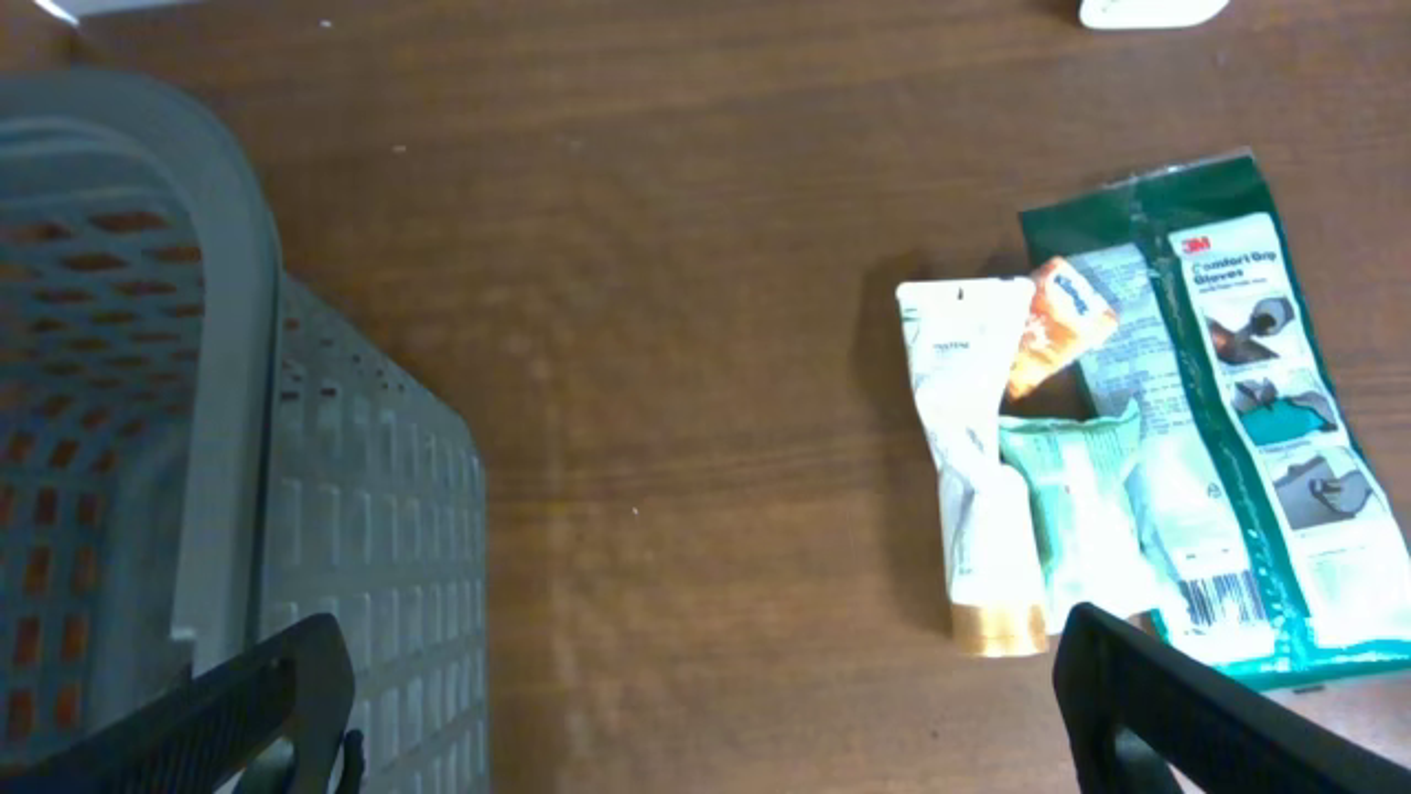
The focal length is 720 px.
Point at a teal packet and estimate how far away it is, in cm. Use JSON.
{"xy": [1262, 506], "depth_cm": 38.9}
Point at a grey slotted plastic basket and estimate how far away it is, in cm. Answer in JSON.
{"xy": [243, 484], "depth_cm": 16.6}
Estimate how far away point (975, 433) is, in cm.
39.6
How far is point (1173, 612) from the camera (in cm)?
39.4
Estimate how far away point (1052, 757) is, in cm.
39.1
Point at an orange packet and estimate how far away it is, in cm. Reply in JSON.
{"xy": [1070, 327], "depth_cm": 40.9}
